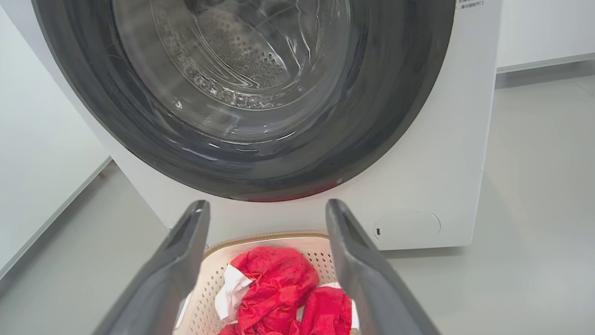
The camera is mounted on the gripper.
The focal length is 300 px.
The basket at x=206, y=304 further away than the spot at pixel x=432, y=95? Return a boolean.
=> True
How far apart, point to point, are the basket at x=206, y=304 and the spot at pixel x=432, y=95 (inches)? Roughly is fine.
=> roughly 20 inches
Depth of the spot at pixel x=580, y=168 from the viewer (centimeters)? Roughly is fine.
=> The camera is 68 centimeters from the spot at pixel x=580, y=168.
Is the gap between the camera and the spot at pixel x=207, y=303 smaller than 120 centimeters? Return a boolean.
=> True
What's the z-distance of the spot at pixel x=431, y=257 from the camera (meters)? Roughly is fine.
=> Approximately 0.59 meters.
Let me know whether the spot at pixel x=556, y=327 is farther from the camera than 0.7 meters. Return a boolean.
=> False
